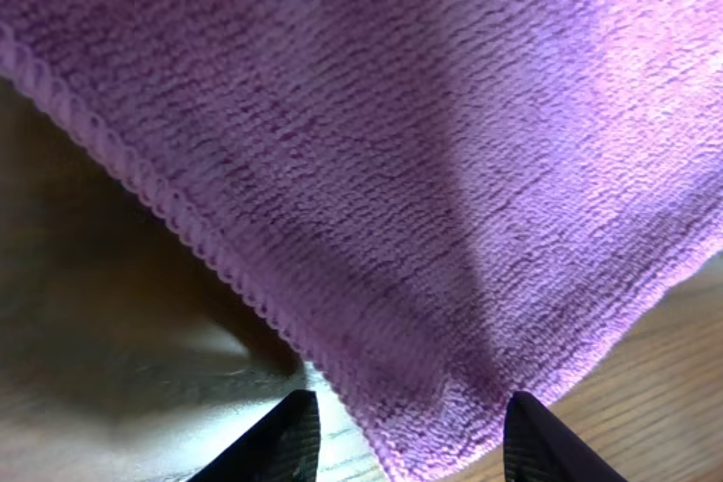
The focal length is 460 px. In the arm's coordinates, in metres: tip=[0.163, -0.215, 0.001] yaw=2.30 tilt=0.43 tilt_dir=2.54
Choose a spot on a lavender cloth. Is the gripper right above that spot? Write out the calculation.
Lavender cloth: at (451, 173)
Where the gripper would land: (397, 404)
Offset right in the image ≈ 0.016 m
Offset up in the image ≈ 0.048 m
Image right, in the arm's axes = (cos(yaw), sin(yaw)) = (cos(2.30), sin(2.30)) = (-0.666, 0.746)
Image up, in the arm's axes = (-sin(yaw), cos(yaw)) = (-0.746, -0.666)
Move = offset right · image right + offset up · image up = 0.016 · (-0.666, 0.746) + 0.048 · (-0.746, -0.666) = (-0.046, -0.020) m
Goal = tip + move = (0.163, -0.215) + (-0.046, -0.020) = (0.117, -0.235) m
Length of the move = √((-0.046)² + (-0.020)²) = 0.050 m
Lined up (within 0.02 m)? 0.050 ≥ 0.02, so no
